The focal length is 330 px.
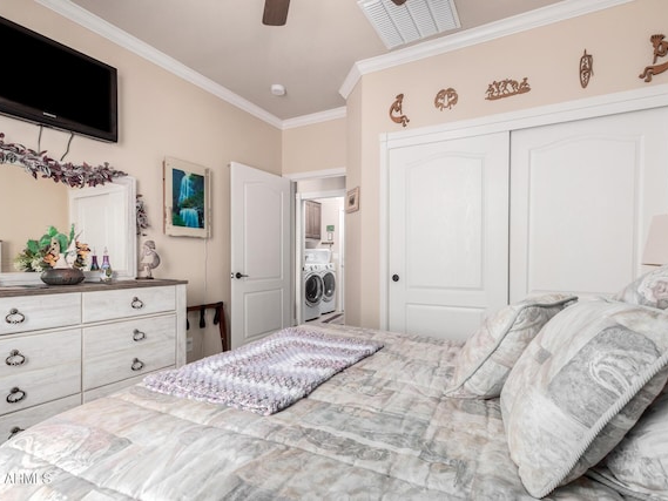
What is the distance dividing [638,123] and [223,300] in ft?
11.3

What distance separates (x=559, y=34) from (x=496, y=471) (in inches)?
104

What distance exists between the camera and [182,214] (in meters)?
2.80

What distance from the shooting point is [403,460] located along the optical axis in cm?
66

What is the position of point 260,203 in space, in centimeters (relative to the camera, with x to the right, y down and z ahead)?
(-77, -49, 342)

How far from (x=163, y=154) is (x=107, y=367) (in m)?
1.65

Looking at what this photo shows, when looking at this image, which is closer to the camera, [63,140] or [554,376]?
[554,376]

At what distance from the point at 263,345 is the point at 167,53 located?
2509mm

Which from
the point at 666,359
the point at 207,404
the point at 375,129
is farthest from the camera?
the point at 375,129

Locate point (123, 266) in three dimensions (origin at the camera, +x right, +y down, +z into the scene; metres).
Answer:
(-1.48, 0.12, 2.35)

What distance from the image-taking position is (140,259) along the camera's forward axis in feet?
8.08

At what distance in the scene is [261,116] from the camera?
3601 millimetres

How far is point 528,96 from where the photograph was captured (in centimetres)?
219

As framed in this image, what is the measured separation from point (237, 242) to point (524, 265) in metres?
2.46

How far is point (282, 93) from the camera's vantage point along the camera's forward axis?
10.3 ft

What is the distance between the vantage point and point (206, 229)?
3015mm

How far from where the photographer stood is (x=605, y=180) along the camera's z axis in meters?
2.02

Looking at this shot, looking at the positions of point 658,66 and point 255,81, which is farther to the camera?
point 255,81

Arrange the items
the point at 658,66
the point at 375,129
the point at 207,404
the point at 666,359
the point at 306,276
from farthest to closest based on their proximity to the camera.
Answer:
the point at 306,276
the point at 375,129
the point at 658,66
the point at 207,404
the point at 666,359

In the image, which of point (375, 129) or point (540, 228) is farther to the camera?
point (375, 129)

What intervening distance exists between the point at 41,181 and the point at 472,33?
299 centimetres

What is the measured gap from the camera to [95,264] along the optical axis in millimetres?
2211

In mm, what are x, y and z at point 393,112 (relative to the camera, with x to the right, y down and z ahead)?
(493, -1133, 2652)
